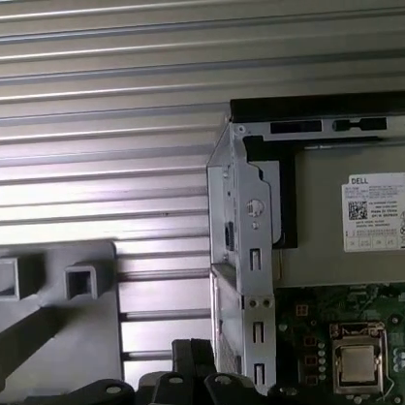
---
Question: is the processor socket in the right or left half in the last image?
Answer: Right.

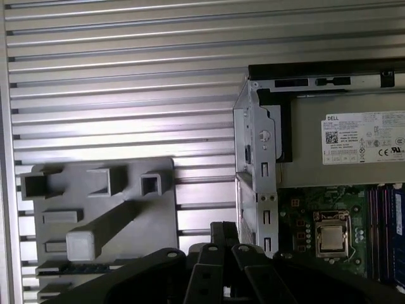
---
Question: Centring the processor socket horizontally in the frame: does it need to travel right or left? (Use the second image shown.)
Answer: Left.

